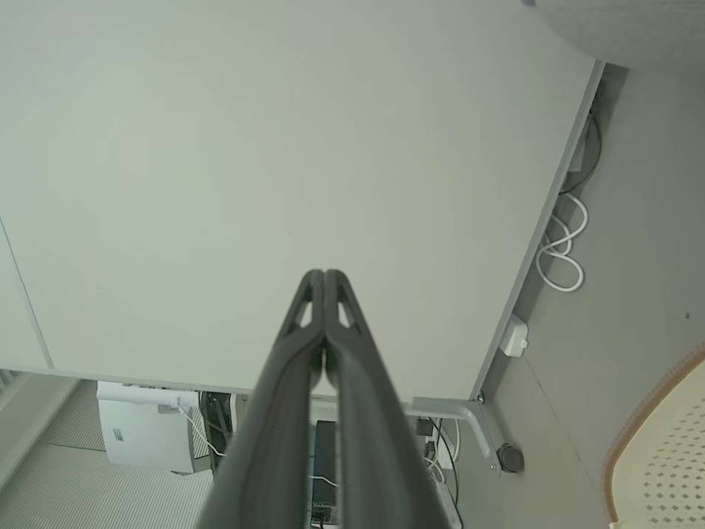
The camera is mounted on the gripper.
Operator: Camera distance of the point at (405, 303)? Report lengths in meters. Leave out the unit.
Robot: 0.861
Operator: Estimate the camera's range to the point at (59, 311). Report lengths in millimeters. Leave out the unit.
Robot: 829
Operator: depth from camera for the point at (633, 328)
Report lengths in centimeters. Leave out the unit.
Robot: 61.5
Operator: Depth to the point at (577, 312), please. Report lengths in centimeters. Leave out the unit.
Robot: 74.9
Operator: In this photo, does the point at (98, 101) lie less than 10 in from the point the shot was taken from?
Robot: no
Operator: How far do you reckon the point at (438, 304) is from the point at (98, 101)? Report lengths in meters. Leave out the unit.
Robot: 0.807
